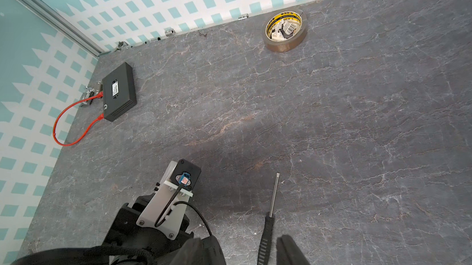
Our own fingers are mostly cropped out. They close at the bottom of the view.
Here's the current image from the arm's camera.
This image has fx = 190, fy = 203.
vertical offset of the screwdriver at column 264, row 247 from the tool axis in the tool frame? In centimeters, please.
Down 19.2 cm.

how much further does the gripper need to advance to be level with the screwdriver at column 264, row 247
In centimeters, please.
Approx. 14.7 cm.

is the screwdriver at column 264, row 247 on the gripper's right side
Yes.

